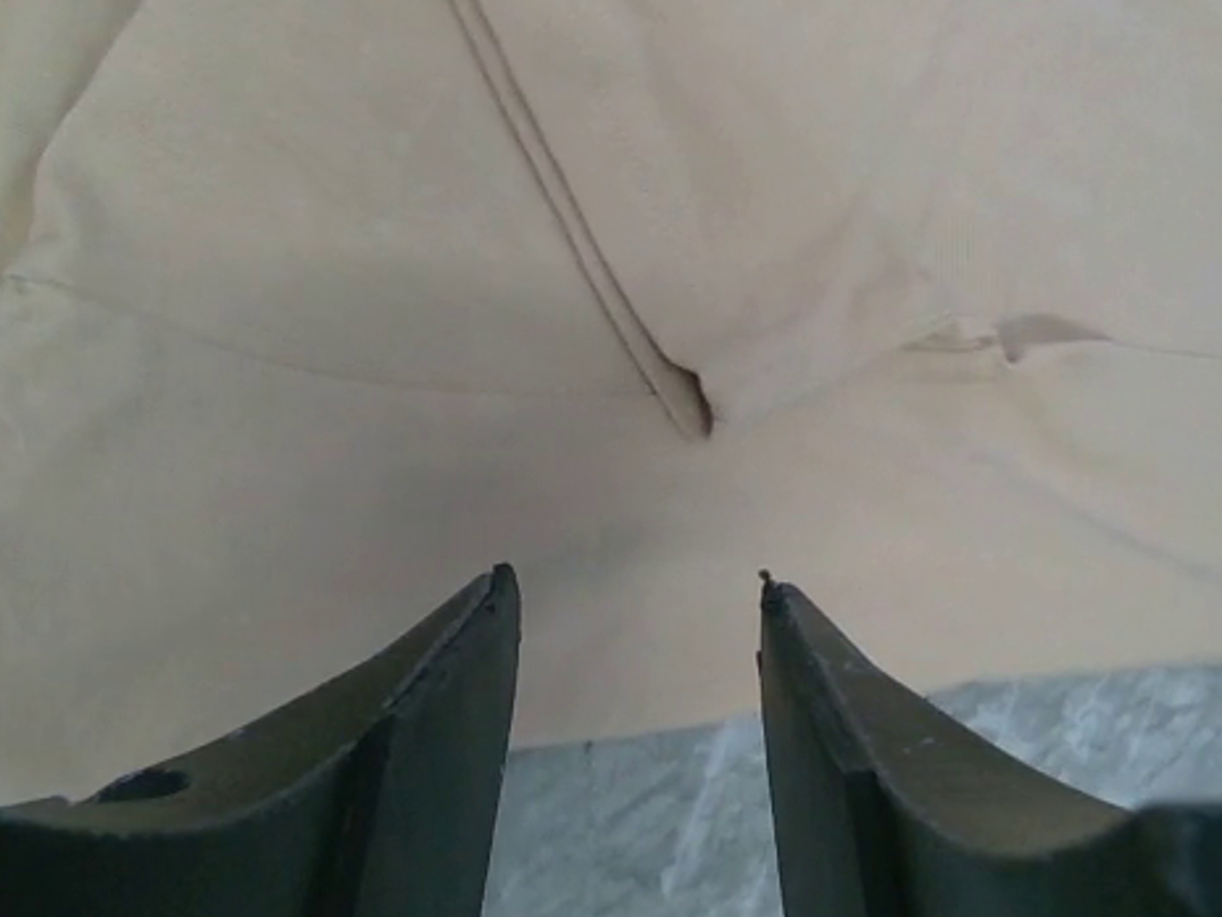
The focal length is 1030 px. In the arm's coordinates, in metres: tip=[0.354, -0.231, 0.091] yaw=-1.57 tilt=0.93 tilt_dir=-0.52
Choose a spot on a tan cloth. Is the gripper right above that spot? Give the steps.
Tan cloth: at (1141, 127)
Going straight down, the gripper lands at: (445, 528)
Offset right in the picture ~ 0.219 m
Offset up in the picture ~ 0.108 m
Picture right, in the arm's axes = (cos(yaw), sin(yaw)) = (cos(-1.57), sin(-1.57)) = (0.001, -1.000)
Picture up, in the arm's axes = (-sin(yaw), cos(yaw)) = (1.000, 0.001)
Move = offset right * picture right + offset up * picture up = 0.219 * (0.001, -1.000) + 0.108 * (1.000, 0.001) = (0.108, -0.219) m
Goal = tip + move = (0.354, -0.231) + (0.108, -0.219) = (0.462, -0.450) m
Distance to move = sqrt(0.108**2 + (-0.219)**2) = 0.244 m
Lined up (within 0.02 m)? 0.244 >= 0.02, so no
